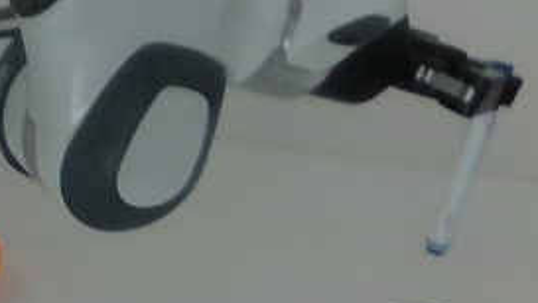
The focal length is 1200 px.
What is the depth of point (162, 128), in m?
0.616
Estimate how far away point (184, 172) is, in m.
0.636
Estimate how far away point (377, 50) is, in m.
0.688
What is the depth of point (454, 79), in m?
0.707
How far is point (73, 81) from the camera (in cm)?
61.0
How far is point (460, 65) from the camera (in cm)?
74.7
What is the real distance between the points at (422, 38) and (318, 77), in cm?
9.5
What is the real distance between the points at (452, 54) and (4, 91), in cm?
28.0
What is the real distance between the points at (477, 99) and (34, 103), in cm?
26.7
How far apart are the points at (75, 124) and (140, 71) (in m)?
0.044
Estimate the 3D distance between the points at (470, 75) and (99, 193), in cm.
24.1
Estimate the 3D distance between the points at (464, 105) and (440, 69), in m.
0.025
